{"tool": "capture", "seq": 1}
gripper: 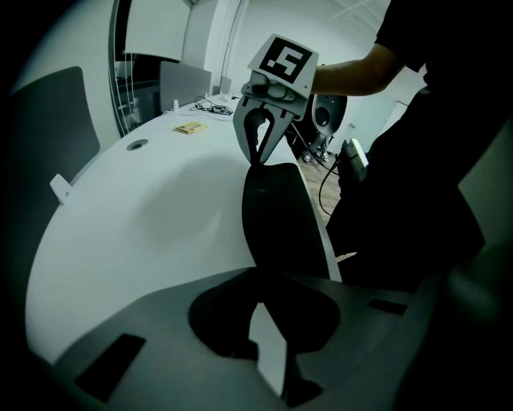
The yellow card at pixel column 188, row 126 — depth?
Depth: 13.1 inches.

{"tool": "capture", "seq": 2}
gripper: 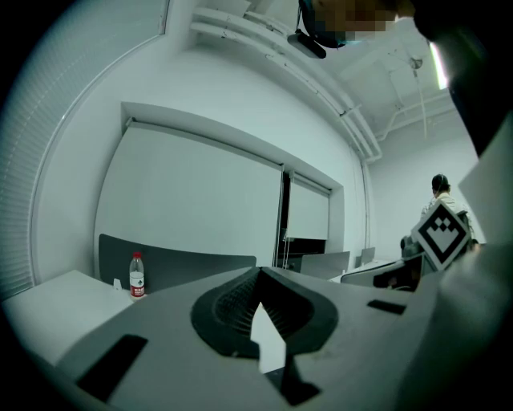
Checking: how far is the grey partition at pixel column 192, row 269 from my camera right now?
Its depth is about 19.2 inches.

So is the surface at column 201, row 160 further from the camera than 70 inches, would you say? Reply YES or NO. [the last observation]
NO.

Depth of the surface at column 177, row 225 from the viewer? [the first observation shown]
The camera is 5.8 inches from the surface at column 177, row 225.

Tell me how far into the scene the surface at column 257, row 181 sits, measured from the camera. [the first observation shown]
Close to 9.3 inches.

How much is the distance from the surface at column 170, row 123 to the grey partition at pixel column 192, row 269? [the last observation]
About 36.6 inches, straight-line.

